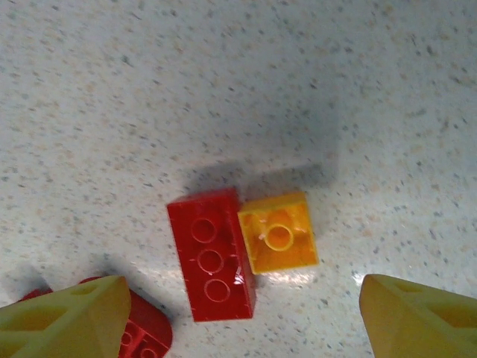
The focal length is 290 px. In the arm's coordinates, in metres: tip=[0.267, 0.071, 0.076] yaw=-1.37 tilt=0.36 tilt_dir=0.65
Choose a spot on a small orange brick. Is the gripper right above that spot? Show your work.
Small orange brick: pixel (277, 233)
Spot straight below the gripper: (259, 241)
Error right in the image ≈ 0.009 m
Error up in the image ≈ 0.003 m
Image right, in the arm's axes = (cos(yaw), sin(yaw)) = (cos(-1.37), sin(-1.37)) = (0.199, -0.980)
Image up, in the arm's axes = (-sin(yaw), cos(yaw)) = (0.980, 0.199)
Move = error right · image right + error up · image up = 0.009 · (0.199, -0.980) + 0.003 · (0.980, 0.199) = (0.005, -0.008) m
New position = tip + move = (0.267, 0.071) + (0.005, -0.008) = (0.272, 0.063) m
Distance to move = √(0.005² + (-0.008)²) = 0.009 m
Lined up (within 0.02 m)? 0.009 < 0.02, so yes
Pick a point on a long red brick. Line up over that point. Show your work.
Long red brick: pixel (210, 254)
Spot straight below the gripper: (259, 241)
Error right in the image ≈ -0.024 m
Error up in the image ≈ -0.008 m
Image right, in the arm's axes = (cos(yaw), sin(yaw)) = (cos(-1.37), sin(-1.37)) = (0.199, -0.980)
Image up, in the arm's axes = (-sin(yaw), cos(yaw)) = (0.980, 0.199)
Move = error right · image right + error up · image up = -0.024 · (0.199, -0.980) + (-0.008) · (0.980, 0.199) = (-0.013, 0.022) m
New position = tip + move = (0.267, 0.071) + (-0.013, 0.022) = (0.254, 0.093) m
Distance to move = √((-0.013)² + 0.022²) = 0.026 m
Already lined up (within 0.02 m)? 0.026 ≥ 0.02, so no
